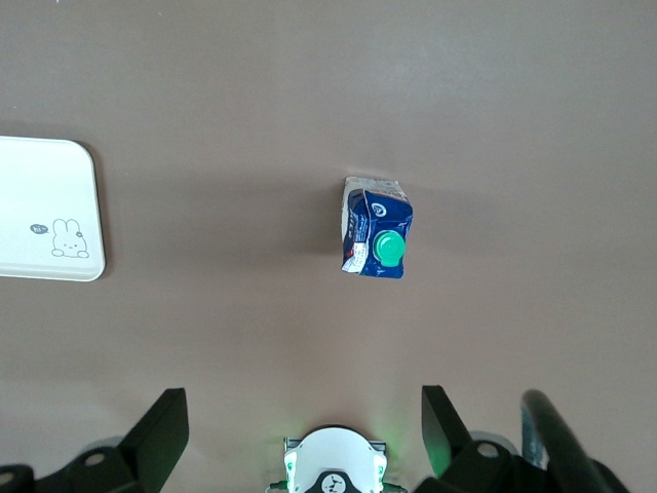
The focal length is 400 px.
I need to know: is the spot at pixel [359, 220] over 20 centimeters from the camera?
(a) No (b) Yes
b
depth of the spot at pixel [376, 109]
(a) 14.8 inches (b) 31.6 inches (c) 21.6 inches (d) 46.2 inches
c
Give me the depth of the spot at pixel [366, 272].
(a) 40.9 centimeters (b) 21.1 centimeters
a
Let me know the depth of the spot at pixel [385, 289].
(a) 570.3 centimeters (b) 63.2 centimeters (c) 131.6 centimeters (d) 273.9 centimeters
b
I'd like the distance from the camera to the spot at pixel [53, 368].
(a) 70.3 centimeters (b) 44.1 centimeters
a
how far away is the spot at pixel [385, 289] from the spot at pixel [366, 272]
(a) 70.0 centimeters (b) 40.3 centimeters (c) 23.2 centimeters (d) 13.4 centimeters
c
